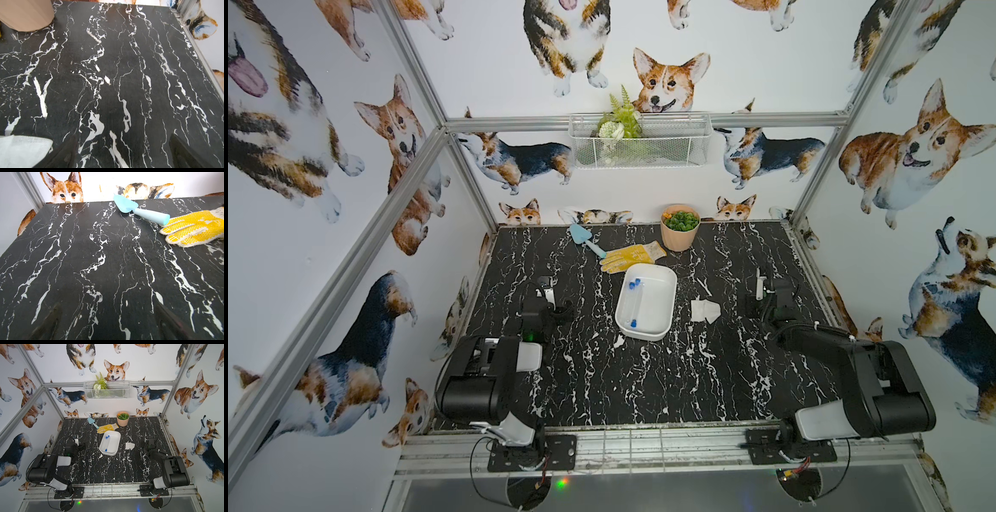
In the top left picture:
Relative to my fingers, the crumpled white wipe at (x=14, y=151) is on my left.
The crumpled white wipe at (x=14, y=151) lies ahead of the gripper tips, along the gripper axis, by 13 mm.
